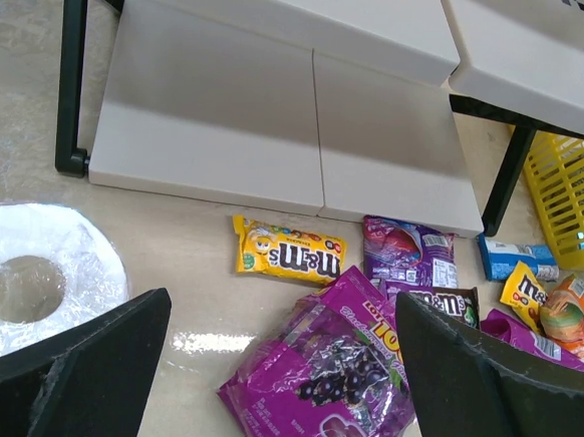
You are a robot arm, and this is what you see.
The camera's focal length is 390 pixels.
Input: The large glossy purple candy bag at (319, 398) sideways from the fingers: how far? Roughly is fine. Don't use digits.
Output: two centimetres to the right
